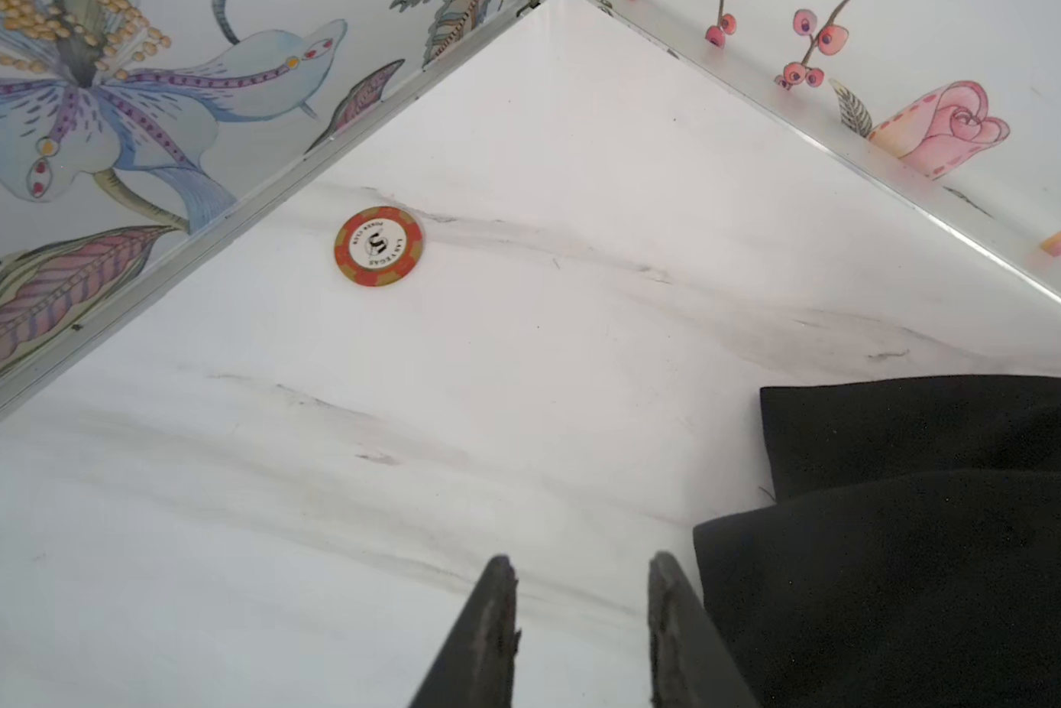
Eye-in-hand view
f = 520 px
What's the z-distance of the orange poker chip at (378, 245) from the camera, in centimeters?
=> 24.2
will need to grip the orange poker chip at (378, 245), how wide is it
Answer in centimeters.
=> 4.1
